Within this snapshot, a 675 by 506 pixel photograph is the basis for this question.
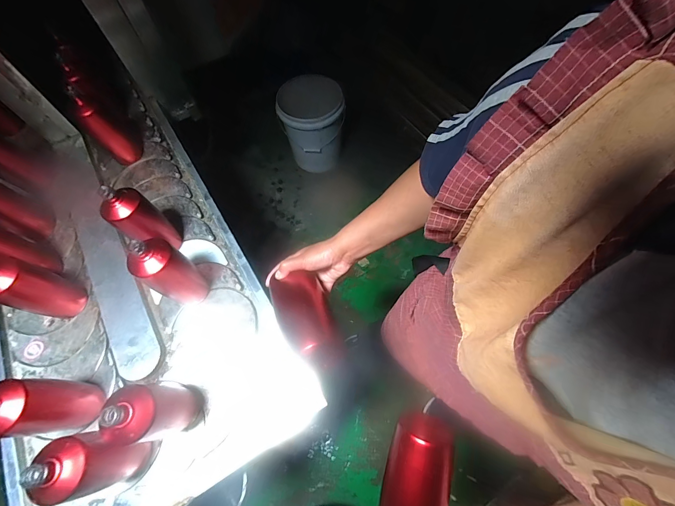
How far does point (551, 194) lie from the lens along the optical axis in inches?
6.48

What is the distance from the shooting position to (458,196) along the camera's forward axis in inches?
8.41

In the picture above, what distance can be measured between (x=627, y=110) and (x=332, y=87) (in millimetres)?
1505

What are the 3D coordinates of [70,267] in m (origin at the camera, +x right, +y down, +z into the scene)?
(-0.627, 0.033, 0.739)

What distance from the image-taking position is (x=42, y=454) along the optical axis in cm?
41.7

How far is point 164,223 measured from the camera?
2.296 ft

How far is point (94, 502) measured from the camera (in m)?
0.545

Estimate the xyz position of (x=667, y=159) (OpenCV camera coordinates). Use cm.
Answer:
(13.6, -3.9, 12.9)

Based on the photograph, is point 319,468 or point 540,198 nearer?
point 540,198

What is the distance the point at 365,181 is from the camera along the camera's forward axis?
157.9 cm

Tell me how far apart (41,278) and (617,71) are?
0.863m

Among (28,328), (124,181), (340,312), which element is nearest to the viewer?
(28,328)

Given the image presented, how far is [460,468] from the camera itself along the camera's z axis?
56.04 inches

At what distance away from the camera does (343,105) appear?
139.2 centimetres

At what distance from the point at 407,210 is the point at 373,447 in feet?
3.427

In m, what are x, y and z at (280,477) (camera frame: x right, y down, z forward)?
(-0.197, 0.783, 1.100)

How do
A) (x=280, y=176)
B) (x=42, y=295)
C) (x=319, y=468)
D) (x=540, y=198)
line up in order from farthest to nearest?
(x=280, y=176), (x=319, y=468), (x=42, y=295), (x=540, y=198)

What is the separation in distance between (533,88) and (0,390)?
0.717 m

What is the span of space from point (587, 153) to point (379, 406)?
122.7 centimetres

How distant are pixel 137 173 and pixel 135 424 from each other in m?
0.667

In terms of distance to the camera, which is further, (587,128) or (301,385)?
(301,385)

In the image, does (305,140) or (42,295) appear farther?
(305,140)

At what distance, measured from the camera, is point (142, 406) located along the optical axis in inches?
17.93
